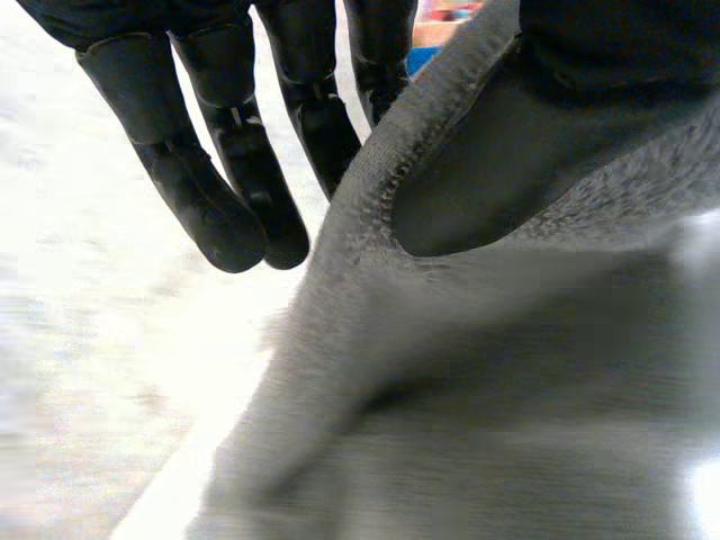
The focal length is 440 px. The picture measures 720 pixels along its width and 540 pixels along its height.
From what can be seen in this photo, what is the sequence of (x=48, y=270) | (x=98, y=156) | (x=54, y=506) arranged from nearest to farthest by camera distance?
(x=54, y=506)
(x=48, y=270)
(x=98, y=156)

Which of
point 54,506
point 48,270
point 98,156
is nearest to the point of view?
point 54,506

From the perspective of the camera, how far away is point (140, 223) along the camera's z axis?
0.61 meters

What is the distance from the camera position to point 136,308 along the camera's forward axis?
0.56m

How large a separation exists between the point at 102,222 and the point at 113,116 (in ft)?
0.57

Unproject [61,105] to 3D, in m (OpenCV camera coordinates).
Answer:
(-0.403, -0.227, 0.588)

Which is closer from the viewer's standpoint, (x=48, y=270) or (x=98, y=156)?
(x=48, y=270)

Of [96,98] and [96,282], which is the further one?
[96,98]

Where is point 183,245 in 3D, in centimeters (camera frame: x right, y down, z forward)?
(-25.7, -4.1, 63.9)

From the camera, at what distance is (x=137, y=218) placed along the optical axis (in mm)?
605

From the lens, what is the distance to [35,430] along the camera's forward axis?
1.474 ft

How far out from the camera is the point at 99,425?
48.8 cm

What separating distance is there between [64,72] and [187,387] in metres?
0.47

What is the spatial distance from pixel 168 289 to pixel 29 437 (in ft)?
0.74

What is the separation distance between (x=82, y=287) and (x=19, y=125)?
22.0cm

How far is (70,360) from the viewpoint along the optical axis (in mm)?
492

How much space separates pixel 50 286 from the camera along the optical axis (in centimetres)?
50.4

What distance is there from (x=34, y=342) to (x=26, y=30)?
0.43 metres

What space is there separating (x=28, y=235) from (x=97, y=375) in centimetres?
18.1

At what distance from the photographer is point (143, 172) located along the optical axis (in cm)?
63.5

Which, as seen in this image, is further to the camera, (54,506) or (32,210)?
(32,210)

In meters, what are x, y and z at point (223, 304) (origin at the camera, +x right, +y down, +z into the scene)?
(-0.202, 0.045, 0.648)

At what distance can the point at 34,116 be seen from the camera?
1.834ft
